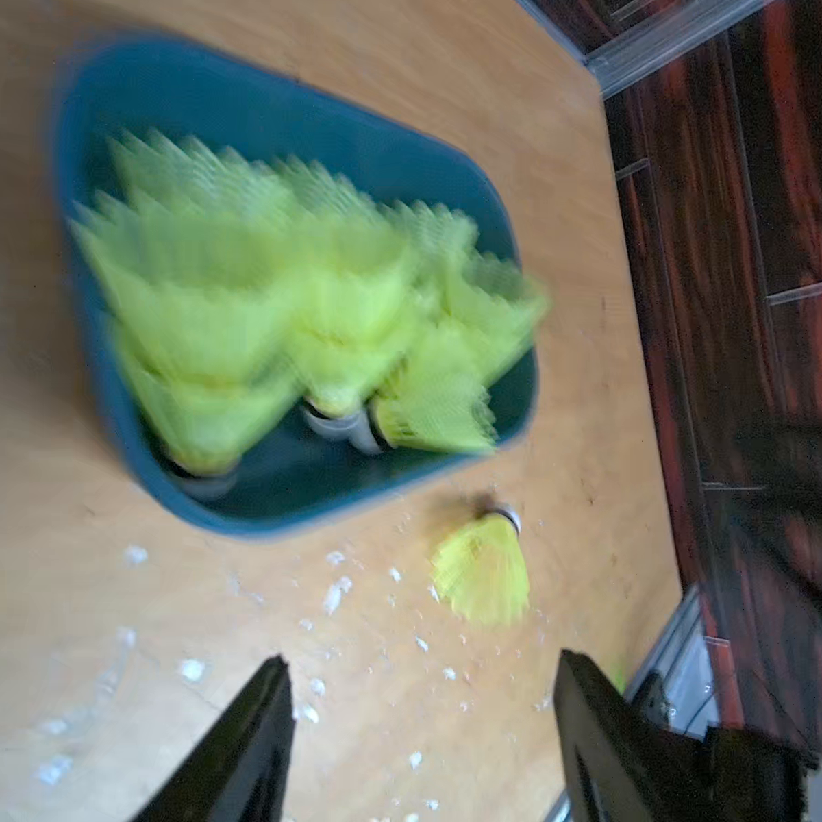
> how far sideways is the shuttlecock at x=481, y=577 from the tool tip
right by 4.7 centimeters
> How far must the end effector move forward until its tips are level with the shuttlecock at x=481, y=577?
17.2 centimeters
